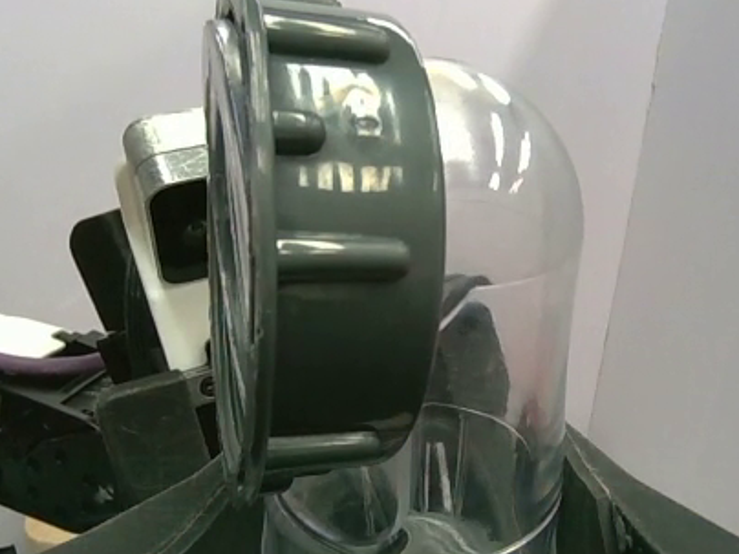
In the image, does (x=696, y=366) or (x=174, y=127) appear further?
(x=696, y=366)

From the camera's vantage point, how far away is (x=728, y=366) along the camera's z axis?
0.792m

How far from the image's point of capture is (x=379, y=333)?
0.257 ft

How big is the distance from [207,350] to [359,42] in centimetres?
13.1

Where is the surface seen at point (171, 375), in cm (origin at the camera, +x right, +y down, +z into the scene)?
(-5.0, 2.5, 18.4)

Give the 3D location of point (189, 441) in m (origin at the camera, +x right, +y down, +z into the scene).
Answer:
(-0.044, 0.041, 0.177)

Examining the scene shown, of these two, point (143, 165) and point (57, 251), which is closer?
point (143, 165)

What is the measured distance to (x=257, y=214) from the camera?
76 millimetres

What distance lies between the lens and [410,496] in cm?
9.4

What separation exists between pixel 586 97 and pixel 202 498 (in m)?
0.837

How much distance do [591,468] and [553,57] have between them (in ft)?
2.562

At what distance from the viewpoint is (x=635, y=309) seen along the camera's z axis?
36.36 inches

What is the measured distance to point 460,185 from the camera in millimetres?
85

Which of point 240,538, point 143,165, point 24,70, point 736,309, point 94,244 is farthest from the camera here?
point 736,309

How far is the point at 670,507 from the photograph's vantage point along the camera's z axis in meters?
0.093

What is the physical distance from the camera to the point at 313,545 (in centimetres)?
9.8

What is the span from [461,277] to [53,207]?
2.162ft

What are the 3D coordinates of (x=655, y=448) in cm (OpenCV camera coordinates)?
(37.3, 22.3, 89.6)

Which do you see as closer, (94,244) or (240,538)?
(240,538)

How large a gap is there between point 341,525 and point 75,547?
0.109ft

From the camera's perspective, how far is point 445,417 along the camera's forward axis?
0.091 metres

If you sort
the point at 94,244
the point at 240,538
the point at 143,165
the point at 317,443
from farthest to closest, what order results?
the point at 94,244 → the point at 143,165 → the point at 240,538 → the point at 317,443

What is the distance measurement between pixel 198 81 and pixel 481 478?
65.0 centimetres
